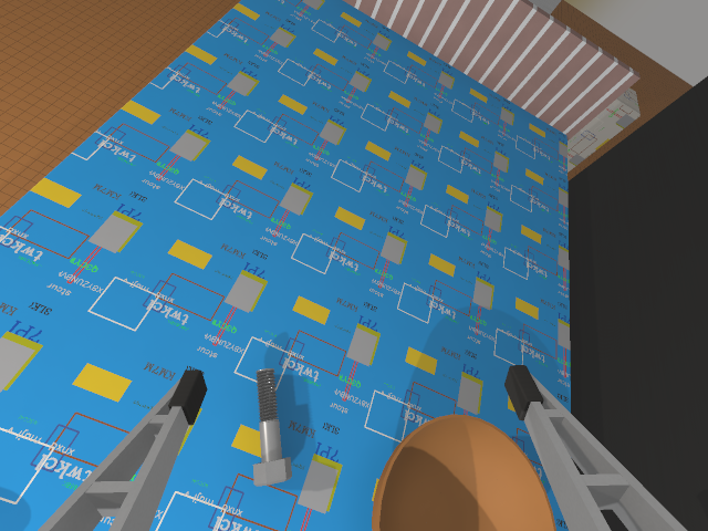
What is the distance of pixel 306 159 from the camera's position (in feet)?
1.872

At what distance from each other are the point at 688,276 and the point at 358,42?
710 mm

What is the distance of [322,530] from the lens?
368 millimetres

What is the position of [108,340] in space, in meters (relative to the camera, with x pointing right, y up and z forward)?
(-0.243, -0.074, 0.375)

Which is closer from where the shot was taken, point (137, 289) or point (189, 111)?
point (137, 289)

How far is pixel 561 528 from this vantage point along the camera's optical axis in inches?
17.96

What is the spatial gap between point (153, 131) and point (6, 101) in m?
1.202

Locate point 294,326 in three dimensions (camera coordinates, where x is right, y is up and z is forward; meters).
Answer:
(-0.070, -0.073, 0.449)

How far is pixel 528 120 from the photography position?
85.7 centimetres

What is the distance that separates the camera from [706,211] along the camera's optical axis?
0.611 metres

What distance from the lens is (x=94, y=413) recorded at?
346mm

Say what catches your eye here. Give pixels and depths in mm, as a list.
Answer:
- bolt [270, 435]: 366 mm
- bowl [460, 481]: 430 mm

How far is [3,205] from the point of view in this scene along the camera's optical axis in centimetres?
109.9

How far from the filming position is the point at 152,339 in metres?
0.389

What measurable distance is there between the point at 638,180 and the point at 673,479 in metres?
0.562

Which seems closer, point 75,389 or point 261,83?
point 75,389

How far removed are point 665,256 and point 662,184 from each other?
6.57 inches

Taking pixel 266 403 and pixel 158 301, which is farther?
pixel 158 301
